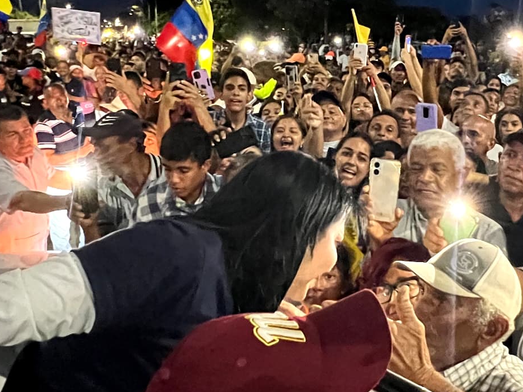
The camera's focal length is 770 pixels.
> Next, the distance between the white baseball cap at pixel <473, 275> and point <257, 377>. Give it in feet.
2.0 feet
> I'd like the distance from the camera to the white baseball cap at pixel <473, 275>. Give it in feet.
4.5 feet
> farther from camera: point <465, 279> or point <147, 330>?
Point <465, 279>
